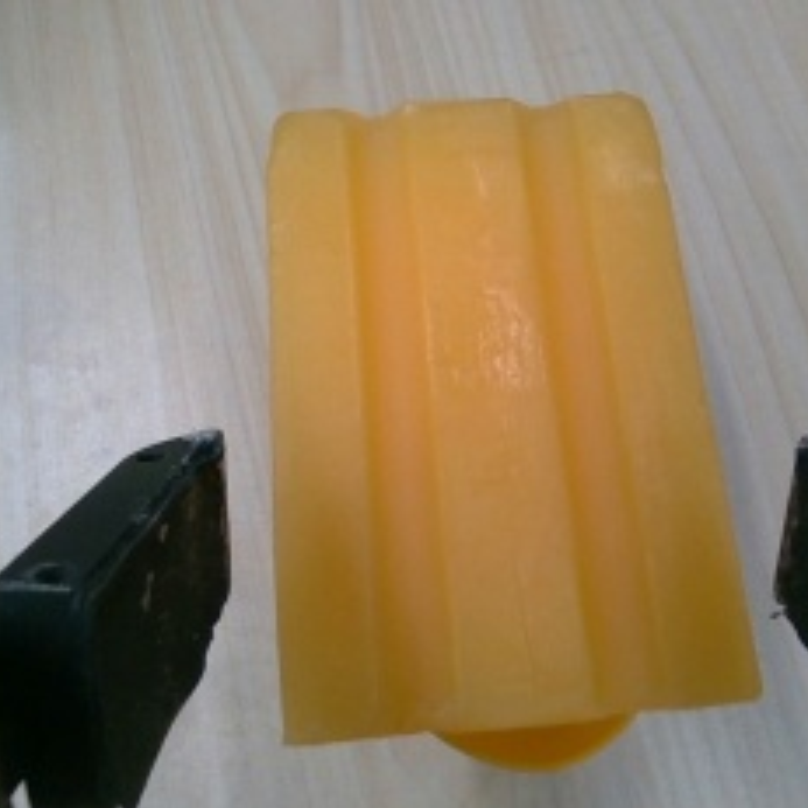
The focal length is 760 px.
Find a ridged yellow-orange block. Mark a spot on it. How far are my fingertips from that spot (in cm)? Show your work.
Where the fingertips would meet: pixel (489, 463), depth: about 11.2 cm
Ridged yellow-orange block: pixel (508, 596), depth: about 11.5 cm
Ahead = object depth - fingertip depth = 11.5 - 11.2 = 0.3 cm
Right of the fingertips: about 0.3 cm
Down from the fingertips: about 2.0 cm
Straight-line distance = sqrt(ahead^2 + right^2 + down^2) = sqrt(0.3^2 + 0.3^2 + 2.0^2) = 2.0 cm
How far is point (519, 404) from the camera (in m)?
0.12
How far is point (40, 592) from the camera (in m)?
0.06
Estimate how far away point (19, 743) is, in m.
0.07
